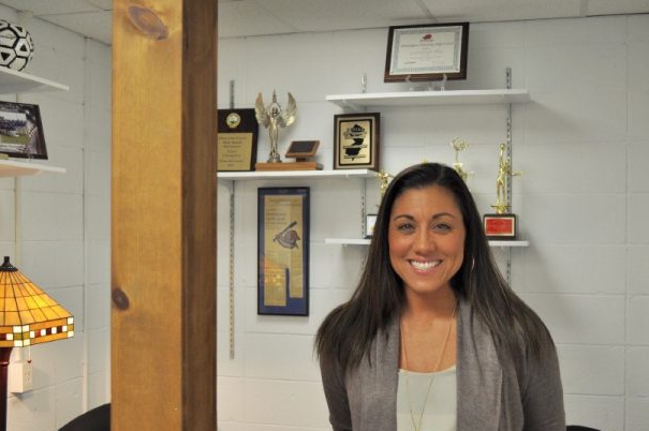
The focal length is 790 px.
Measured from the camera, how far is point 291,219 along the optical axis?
11.5ft

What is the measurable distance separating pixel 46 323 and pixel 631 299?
2.18m

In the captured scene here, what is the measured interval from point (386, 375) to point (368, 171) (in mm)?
1519

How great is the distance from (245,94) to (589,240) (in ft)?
5.31

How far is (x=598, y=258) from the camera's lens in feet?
10.2

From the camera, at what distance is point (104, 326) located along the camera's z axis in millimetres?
3583

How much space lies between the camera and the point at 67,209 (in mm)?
3342

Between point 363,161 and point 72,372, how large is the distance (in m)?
1.52

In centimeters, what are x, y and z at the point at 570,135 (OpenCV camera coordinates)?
(99, -32, 317)

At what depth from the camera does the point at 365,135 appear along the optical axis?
131 inches

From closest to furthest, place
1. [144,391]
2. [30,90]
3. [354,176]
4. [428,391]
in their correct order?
[144,391]
[428,391]
[30,90]
[354,176]

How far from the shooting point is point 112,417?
113cm

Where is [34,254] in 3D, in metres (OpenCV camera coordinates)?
(-1.15, 0.16, 3.15)

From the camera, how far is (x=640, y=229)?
309 centimetres

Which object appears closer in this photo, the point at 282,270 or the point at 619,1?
the point at 619,1

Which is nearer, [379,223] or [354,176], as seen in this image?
[379,223]

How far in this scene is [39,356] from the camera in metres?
3.15

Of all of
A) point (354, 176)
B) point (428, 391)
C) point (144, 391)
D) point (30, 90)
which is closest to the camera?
point (144, 391)

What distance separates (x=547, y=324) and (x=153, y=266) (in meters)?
2.39

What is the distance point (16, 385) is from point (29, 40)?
129cm

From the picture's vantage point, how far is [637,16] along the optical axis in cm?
310

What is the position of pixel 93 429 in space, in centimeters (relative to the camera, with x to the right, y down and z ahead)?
(-83, 77, 284)

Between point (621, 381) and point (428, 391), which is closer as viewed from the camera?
point (428, 391)
